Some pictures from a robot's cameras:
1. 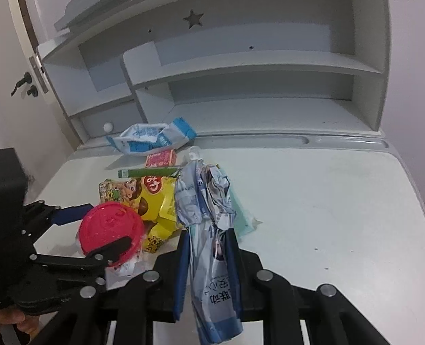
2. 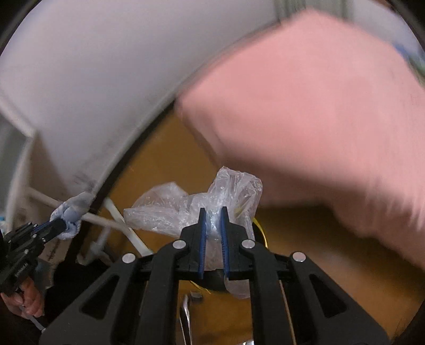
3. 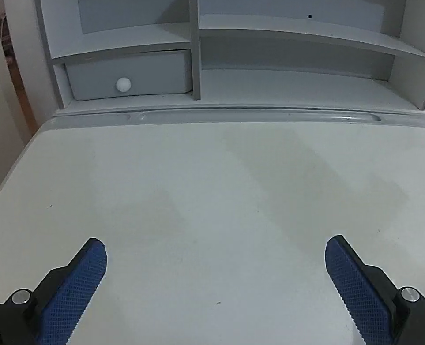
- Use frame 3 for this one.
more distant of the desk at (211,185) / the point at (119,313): The desk at (211,185)
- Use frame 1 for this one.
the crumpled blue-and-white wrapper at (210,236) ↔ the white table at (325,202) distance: 7.1 inches
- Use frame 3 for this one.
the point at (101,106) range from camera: 16.9 inches
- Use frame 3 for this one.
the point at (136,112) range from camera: 16.4 inches
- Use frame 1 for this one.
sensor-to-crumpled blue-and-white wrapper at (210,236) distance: 4.7 inches
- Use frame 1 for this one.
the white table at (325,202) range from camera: 9.0 inches
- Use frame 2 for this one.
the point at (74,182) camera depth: 24.8 inches
